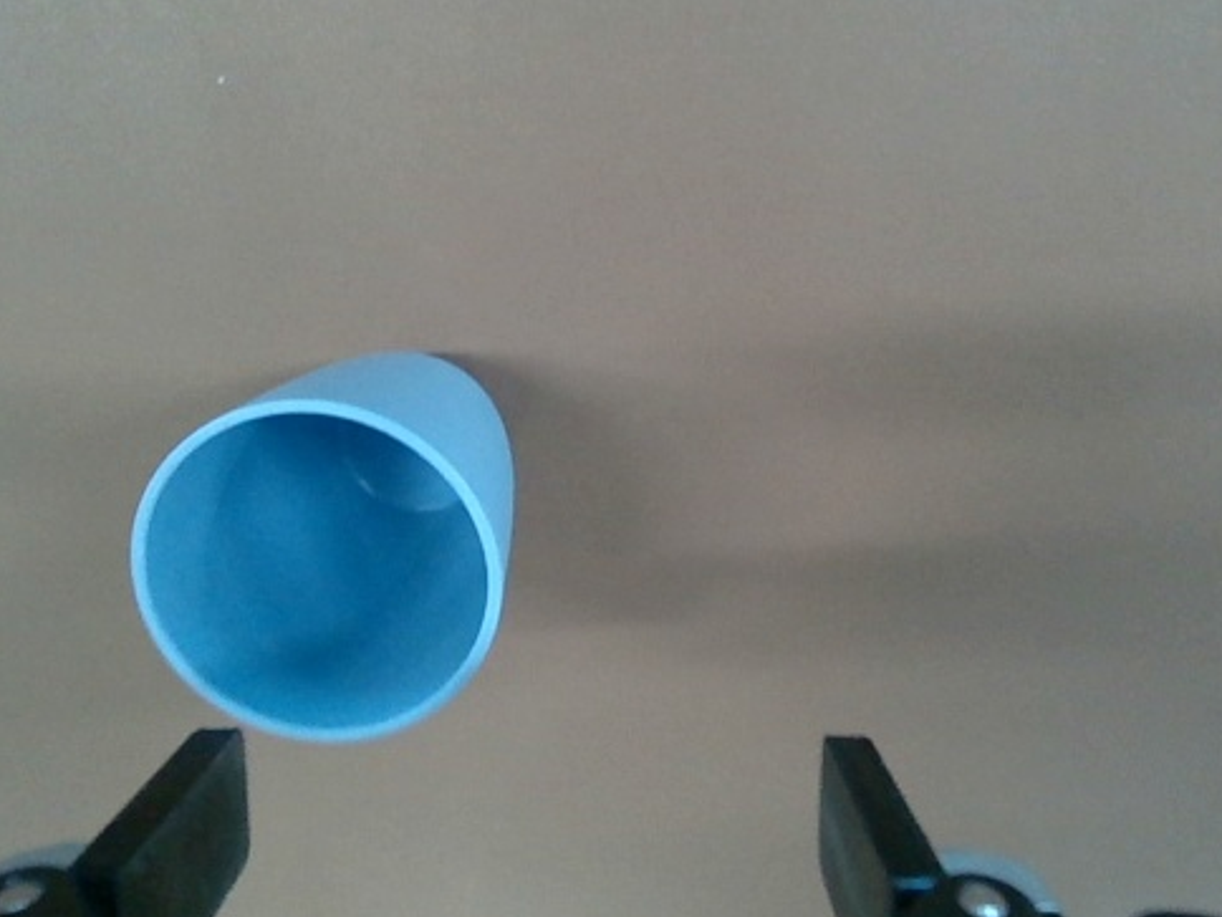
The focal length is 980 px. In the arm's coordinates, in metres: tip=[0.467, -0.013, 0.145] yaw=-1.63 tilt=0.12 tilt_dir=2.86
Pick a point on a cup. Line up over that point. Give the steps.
Cup: at (324, 536)
Going straight down, the gripper lands at: (580, 483)
Error right in the picture ≈ -0.072 m
Error up in the picture ≈ -0.005 m
Picture right, in the arm's axes = (cos(yaw), sin(yaw)) = (cos(-1.63), sin(-1.63)) = (-0.059, -0.998)
Picture up, in the arm's axes = (-sin(yaw), cos(yaw)) = (0.998, -0.059)
Move = error right × picture right + error up × picture up = -0.072 × (-0.059, -0.998) + (-0.005) × (0.998, -0.059) = (-0.001, 0.072) m
Target = tip + move = (0.467, -0.013) + (-0.001, 0.072) = (0.466, 0.059) m
Length of the move = √((-0.001)² + 0.072²) = 0.072 m
Lined up to begin with (within 0.02 m)? 0.072 ≥ 0.02, so no
